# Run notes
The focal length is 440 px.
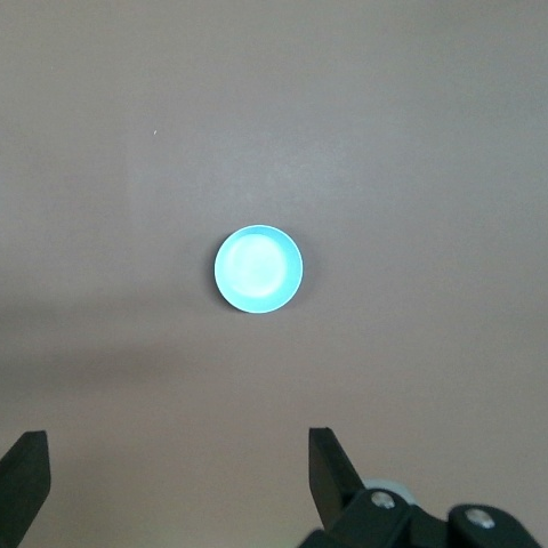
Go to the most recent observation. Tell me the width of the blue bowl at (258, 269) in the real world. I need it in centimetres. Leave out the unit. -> 12.4
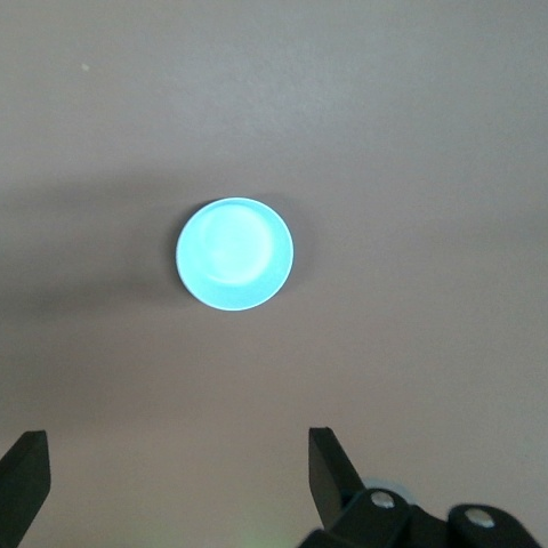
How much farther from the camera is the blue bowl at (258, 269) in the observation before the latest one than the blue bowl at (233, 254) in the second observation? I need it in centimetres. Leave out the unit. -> 13.7
